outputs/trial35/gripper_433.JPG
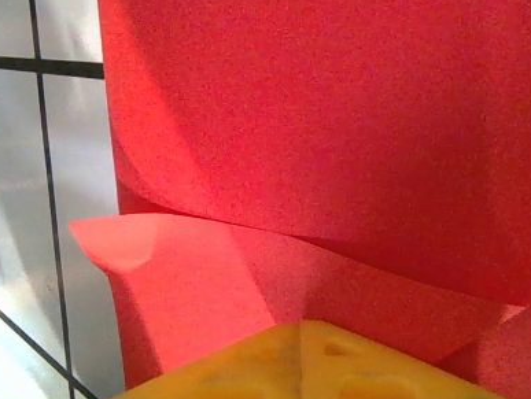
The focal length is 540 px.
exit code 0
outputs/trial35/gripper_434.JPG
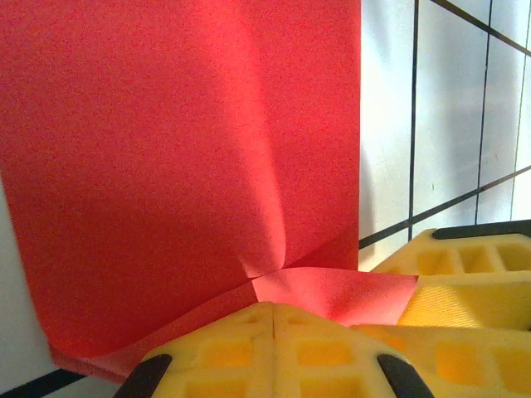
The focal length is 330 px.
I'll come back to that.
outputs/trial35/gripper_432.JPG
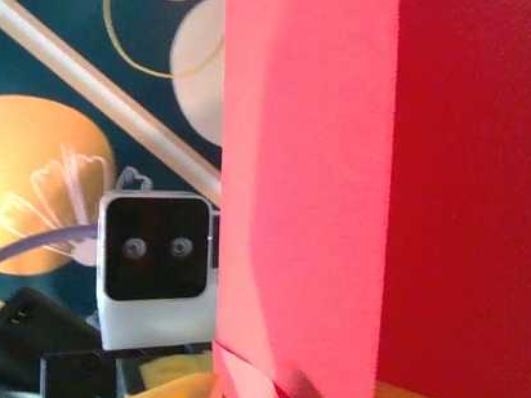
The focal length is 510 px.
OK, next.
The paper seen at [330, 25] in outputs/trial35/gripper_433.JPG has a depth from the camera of 79 millimeters.
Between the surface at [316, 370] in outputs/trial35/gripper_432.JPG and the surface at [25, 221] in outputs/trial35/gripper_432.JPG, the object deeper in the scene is the surface at [25, 221] in outputs/trial35/gripper_432.JPG.
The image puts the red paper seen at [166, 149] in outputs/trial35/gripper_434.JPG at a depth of 69 millimeters.
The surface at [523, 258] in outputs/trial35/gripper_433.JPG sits 66 millimeters from the camera.
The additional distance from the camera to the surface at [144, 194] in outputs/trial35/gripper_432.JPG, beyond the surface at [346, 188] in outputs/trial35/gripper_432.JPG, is 129 millimeters.
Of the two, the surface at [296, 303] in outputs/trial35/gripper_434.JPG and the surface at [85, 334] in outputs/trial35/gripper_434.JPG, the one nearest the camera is the surface at [85, 334] in outputs/trial35/gripper_434.JPG.
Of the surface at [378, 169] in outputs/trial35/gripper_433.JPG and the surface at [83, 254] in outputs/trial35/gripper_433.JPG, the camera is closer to the surface at [378, 169] in outputs/trial35/gripper_433.JPG.
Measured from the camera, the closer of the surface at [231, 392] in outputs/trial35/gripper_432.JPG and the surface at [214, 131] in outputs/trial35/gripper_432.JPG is the surface at [231, 392] in outputs/trial35/gripper_432.JPG.
